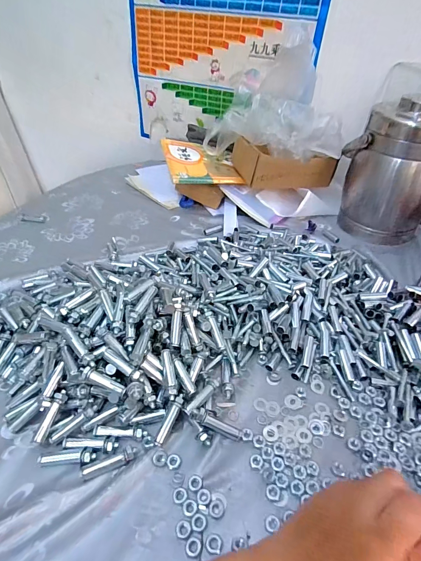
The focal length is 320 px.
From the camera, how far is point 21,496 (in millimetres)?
298

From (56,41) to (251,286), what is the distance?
3.306ft

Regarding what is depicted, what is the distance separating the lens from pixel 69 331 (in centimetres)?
35.6

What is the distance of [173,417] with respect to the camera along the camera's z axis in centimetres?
33.9

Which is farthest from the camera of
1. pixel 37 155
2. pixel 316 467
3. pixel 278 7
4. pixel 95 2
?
pixel 37 155

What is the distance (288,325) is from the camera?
0.429 m

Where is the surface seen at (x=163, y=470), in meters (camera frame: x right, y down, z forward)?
(-0.046, 0.185, 0.316)

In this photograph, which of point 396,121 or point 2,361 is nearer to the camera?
point 2,361

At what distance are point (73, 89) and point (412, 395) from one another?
3.870ft

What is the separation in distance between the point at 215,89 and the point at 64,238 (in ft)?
1.729

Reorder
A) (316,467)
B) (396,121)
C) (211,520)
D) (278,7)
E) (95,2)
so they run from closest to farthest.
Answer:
(211,520)
(316,467)
(396,121)
(278,7)
(95,2)

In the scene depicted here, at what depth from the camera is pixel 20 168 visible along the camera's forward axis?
1229 mm

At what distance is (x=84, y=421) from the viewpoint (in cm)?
34.0

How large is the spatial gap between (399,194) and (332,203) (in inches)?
5.38

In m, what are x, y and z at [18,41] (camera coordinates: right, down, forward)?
(-0.589, -0.733, 0.995)

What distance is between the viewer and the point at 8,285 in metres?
0.515

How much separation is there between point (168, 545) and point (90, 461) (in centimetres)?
10.3

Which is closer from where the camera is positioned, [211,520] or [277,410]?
[211,520]

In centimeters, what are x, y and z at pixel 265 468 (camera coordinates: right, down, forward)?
(5.3, 18.4, 31.8)

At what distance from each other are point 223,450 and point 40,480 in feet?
0.581

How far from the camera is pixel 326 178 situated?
678mm

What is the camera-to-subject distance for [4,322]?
0.430 meters

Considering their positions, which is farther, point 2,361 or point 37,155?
point 37,155
